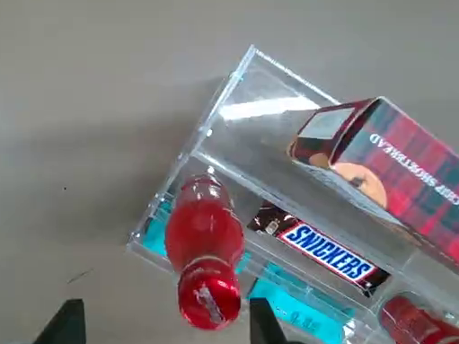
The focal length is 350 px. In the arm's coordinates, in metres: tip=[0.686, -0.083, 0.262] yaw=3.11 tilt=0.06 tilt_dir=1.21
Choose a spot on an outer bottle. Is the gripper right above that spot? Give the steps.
Outer bottle: at (204, 227)
Going straight down, the gripper lands at: (175, 270)
Gap right in the picture ≈ 0.016 m
Gap up in the picture ≈ 0.023 m
Picture right, in the arm's axes = (cos(yaw), sin(yaw)) = (cos(3.11), sin(3.11)) = (-1.000, 0.032)
Picture up, in the arm's axes = (-sin(yaw), cos(yaw)) = (-0.032, -1.000)
Move = gap right · picture right + gap up · picture up = 0.016 · (-1.000, 0.032) + 0.023 · (-0.032, -1.000) = (-0.017, -0.022) m
Target = tip + move = (0.686, -0.083) + (-0.017, -0.022) = (0.669, -0.105) m
Length of the move = √((-0.017)² + (-0.022)²) = 0.028 m
Lined up (within 0.02 m)? 0.028 ≥ 0.02, so no
